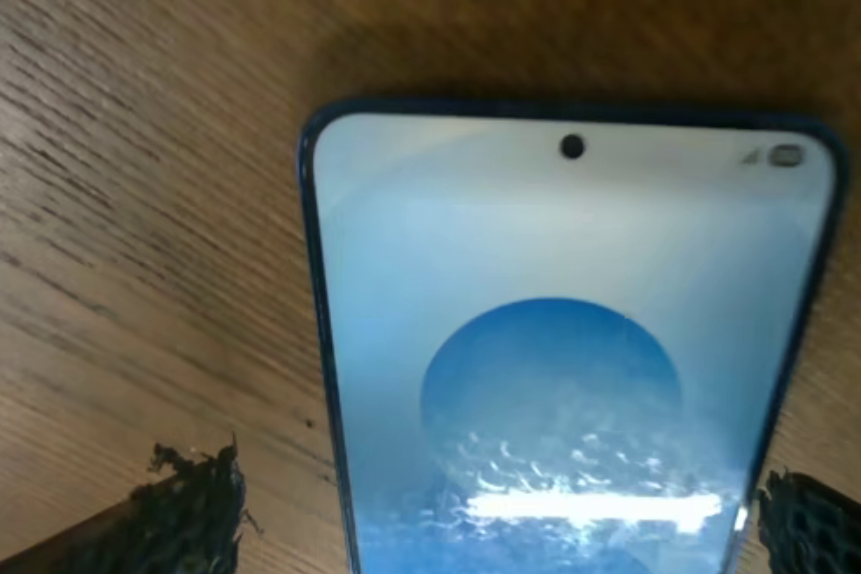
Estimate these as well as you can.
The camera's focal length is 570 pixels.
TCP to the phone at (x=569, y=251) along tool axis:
16mm
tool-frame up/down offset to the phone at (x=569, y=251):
up by 38mm
